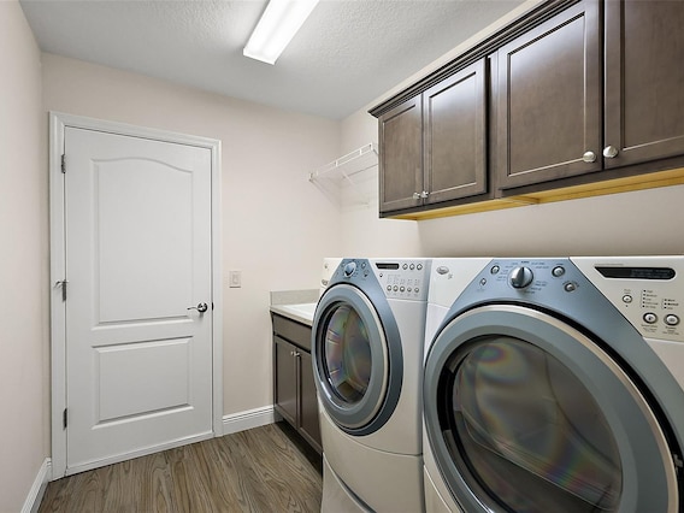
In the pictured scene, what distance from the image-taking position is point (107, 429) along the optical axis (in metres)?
2.22

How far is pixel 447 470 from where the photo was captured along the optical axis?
106 cm

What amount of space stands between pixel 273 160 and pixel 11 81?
1.57 meters

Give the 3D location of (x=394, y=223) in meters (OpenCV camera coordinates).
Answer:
(0.37, -0.23, 2.50)

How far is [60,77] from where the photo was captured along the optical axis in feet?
6.92

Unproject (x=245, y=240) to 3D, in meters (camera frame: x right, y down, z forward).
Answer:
(-0.74, -0.12, 2.70)

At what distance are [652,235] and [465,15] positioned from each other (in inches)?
51.9

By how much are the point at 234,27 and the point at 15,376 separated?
1.96 m

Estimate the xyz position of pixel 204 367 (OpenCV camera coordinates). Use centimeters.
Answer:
(-99, 80, 253)

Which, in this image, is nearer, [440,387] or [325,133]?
[440,387]

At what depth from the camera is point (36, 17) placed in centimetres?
178

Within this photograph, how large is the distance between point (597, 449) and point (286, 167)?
2601mm

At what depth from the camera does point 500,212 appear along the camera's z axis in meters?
1.82

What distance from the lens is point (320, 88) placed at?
2526 mm

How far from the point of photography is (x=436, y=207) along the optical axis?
69.2 inches

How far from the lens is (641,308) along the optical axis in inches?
27.9

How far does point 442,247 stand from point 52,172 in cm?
234

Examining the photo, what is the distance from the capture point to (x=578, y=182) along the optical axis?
1195 mm

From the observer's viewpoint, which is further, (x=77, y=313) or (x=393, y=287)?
(x=77, y=313)

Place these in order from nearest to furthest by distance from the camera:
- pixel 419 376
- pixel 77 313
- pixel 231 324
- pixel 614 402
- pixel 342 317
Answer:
pixel 614 402 < pixel 419 376 < pixel 342 317 < pixel 77 313 < pixel 231 324

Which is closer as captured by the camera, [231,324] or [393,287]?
[393,287]

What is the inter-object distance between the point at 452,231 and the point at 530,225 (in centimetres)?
47

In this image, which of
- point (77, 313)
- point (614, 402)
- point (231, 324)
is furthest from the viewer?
point (231, 324)
